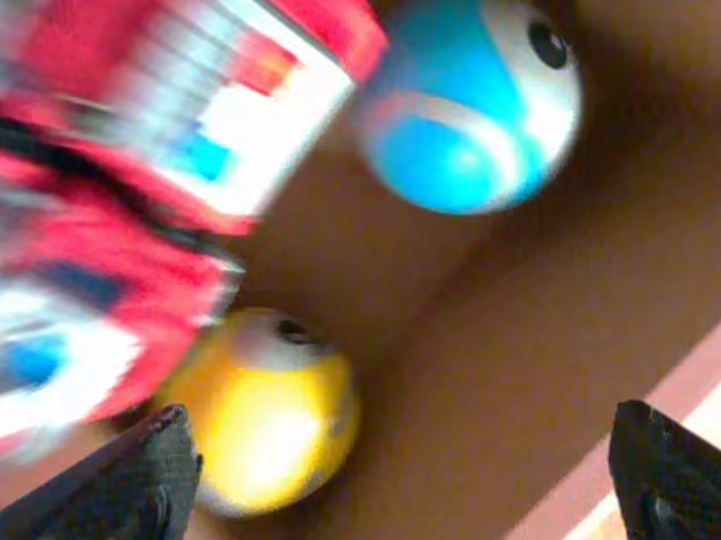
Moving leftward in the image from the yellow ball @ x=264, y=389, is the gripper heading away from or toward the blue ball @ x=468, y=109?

away from

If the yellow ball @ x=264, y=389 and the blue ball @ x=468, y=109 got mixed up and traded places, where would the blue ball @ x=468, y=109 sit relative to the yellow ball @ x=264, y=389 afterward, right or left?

left

